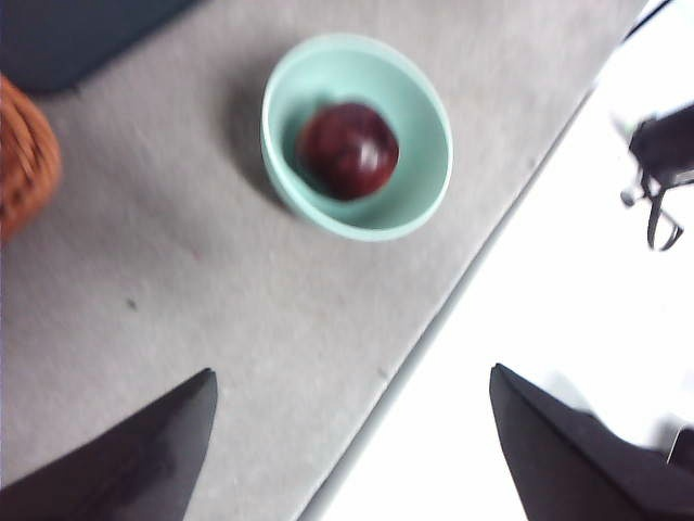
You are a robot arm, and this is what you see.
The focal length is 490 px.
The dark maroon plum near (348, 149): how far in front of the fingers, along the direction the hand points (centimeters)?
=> approximately 17.8 cm
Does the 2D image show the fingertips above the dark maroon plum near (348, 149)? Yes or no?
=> no
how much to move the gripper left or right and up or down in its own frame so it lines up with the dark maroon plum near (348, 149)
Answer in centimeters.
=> left: 0.5 cm; up: 3.3 cm
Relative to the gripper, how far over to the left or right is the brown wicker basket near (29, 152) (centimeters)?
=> left: 13.7 cm
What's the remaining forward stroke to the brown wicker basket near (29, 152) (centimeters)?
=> approximately 10.5 cm
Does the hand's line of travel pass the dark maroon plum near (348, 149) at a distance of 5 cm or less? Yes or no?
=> yes
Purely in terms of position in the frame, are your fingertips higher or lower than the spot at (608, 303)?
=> lower
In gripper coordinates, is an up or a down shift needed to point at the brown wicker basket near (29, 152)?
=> up
